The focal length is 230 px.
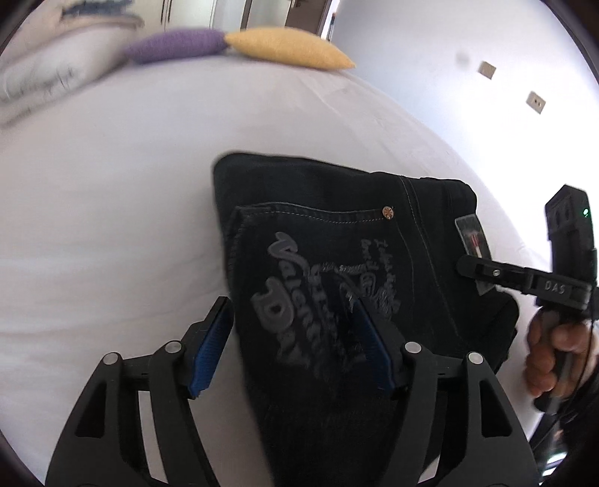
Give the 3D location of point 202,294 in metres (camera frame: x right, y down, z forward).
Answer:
(-0.065, 0.033, 0.143)

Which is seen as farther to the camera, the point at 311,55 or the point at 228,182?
the point at 311,55

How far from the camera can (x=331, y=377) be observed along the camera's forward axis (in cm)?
10.4

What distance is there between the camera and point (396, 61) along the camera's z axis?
1.166 meters

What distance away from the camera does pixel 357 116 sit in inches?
14.47

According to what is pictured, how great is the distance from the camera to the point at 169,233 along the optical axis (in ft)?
0.528

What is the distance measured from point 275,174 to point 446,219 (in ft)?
0.535

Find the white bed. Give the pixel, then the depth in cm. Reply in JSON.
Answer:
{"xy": [112, 187], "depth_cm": 16.8}

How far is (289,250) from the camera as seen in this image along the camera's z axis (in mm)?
127

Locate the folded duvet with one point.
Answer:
[45, 67]

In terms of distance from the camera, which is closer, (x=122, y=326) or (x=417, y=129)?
(x=122, y=326)

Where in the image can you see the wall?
(431,45)

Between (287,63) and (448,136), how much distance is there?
3.333ft

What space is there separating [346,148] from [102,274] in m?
0.307

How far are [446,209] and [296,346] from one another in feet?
0.622

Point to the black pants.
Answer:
(337,262)

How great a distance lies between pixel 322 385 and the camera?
100 mm

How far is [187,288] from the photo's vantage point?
0.465 ft

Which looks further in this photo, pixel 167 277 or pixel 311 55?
pixel 311 55

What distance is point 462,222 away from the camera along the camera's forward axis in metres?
0.189

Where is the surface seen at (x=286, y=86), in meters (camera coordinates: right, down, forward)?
(-0.026, -0.327, 0.396)
